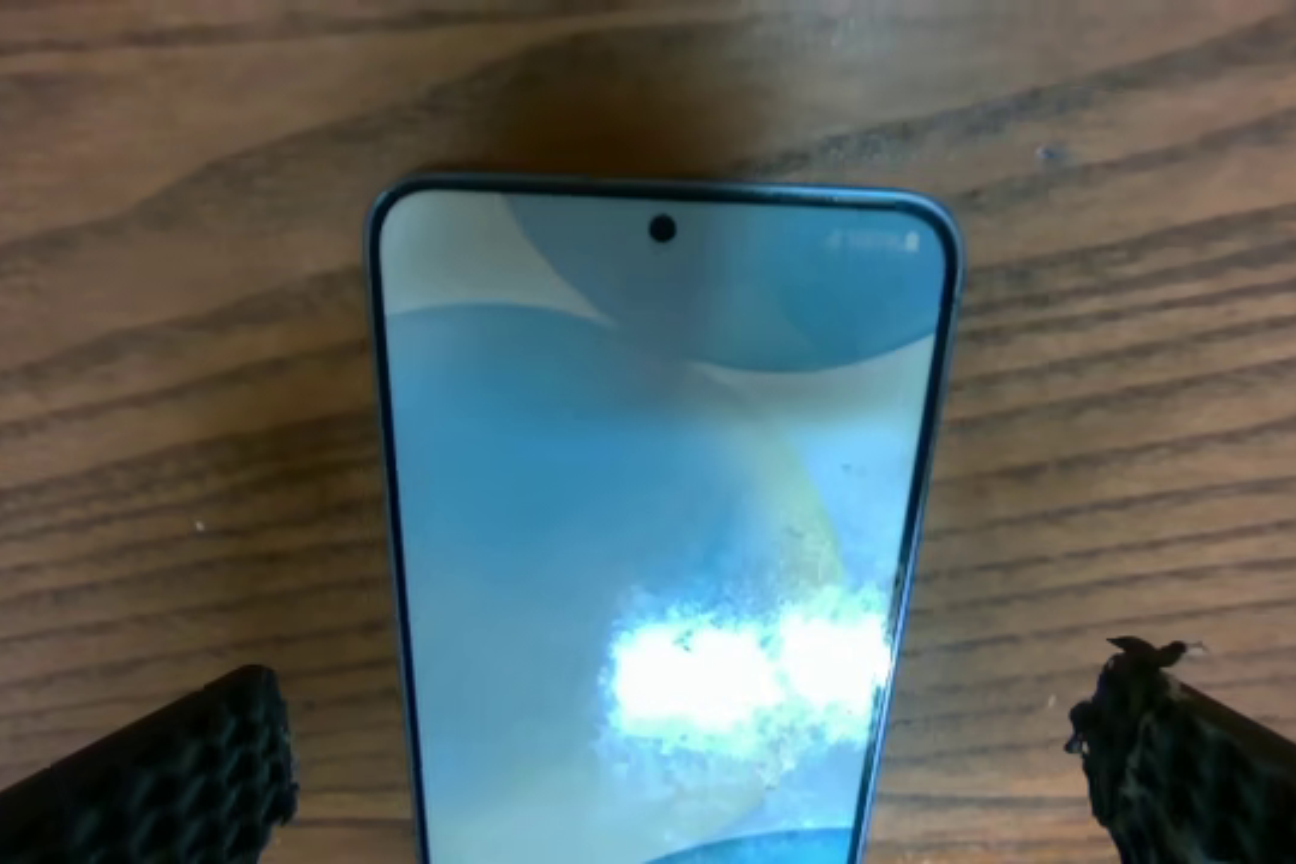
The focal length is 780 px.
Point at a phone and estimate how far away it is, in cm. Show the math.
Pixel: (661, 346)
Edges: (390, 519), (920, 519)
Size in pixels = 920 - 390 = 530 px
True size ≈ 7.5 cm
Depth = focal length × true size / size in pixels = 780 × 7.5 / 530 = 11.0 cm
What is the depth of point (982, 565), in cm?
12.2
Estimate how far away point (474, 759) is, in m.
0.126
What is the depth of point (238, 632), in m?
0.127
